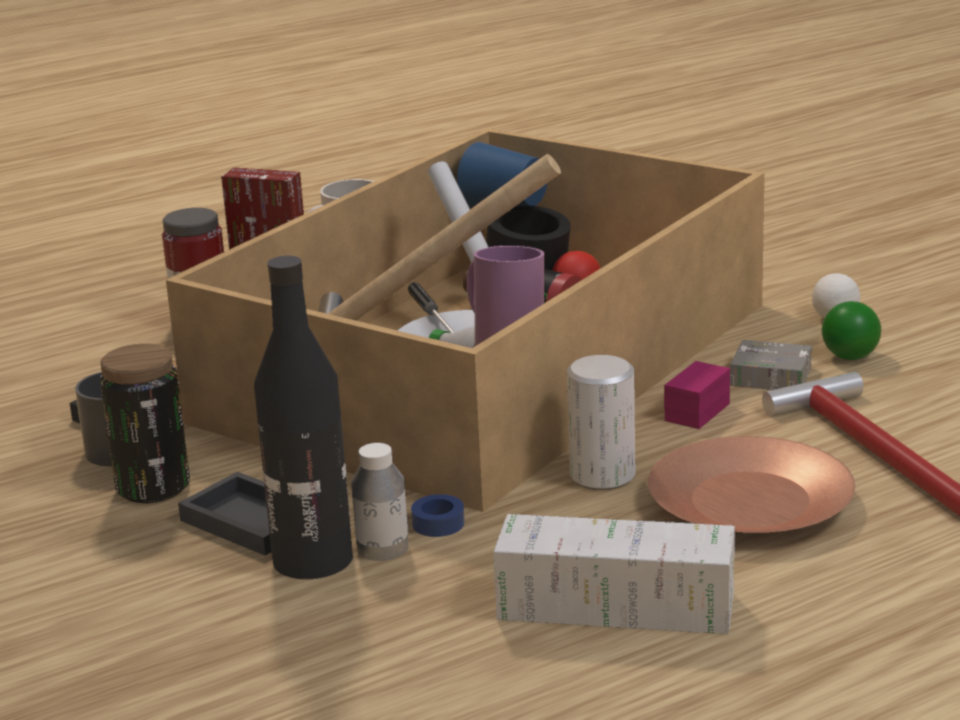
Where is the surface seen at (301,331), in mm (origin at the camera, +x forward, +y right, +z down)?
(1644, -158, -25)

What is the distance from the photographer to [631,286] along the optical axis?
1979mm

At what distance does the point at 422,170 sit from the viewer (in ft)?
7.520

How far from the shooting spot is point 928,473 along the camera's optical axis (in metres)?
1.801

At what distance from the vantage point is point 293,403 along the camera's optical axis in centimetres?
164.4

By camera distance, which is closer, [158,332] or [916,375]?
[916,375]

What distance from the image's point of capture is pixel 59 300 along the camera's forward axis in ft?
7.829

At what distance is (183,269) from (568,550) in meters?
0.807

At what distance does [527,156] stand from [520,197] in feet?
1.168

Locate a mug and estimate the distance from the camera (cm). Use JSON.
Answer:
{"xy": [504, 287], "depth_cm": 188.7}

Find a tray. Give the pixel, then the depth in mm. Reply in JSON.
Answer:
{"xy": [231, 512], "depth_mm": 1837}

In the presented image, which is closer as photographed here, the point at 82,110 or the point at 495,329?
the point at 495,329

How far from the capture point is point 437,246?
6.520ft

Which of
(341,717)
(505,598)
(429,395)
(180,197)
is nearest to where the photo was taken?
(341,717)

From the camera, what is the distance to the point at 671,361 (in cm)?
209.1

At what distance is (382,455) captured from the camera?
171.2 centimetres

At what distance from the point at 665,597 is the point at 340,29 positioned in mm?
2246

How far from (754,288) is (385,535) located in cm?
70.1

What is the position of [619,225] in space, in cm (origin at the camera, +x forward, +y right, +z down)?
(233.0, 17.5, -16.9)
